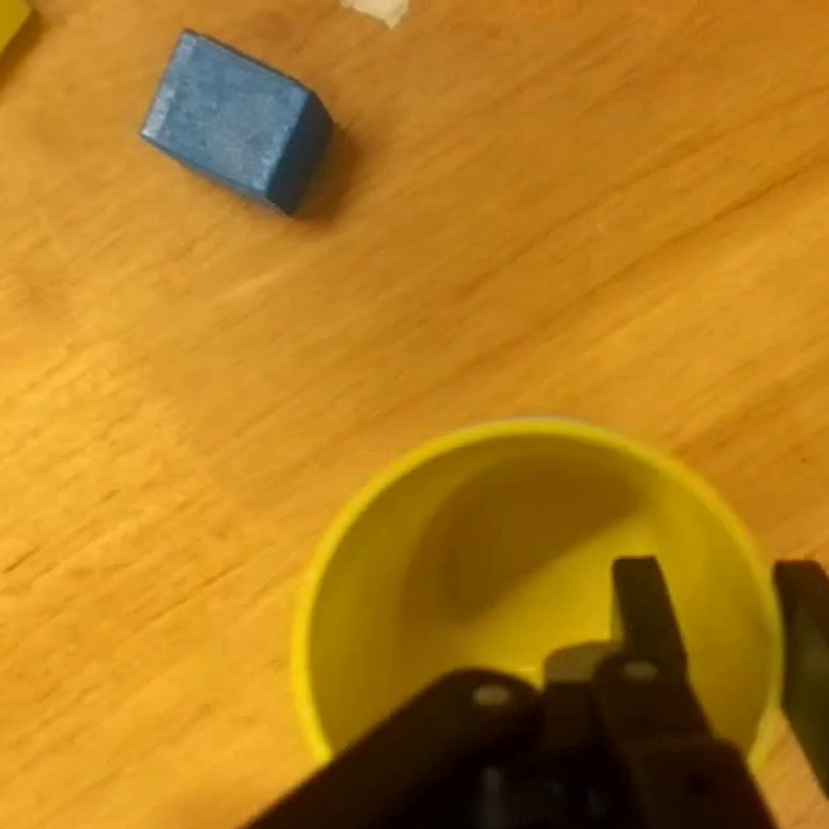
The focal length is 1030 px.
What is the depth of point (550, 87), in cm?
27.5
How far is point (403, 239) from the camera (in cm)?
27.9
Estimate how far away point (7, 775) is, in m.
0.291
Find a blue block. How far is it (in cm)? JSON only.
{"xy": [241, 123], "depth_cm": 24.8}
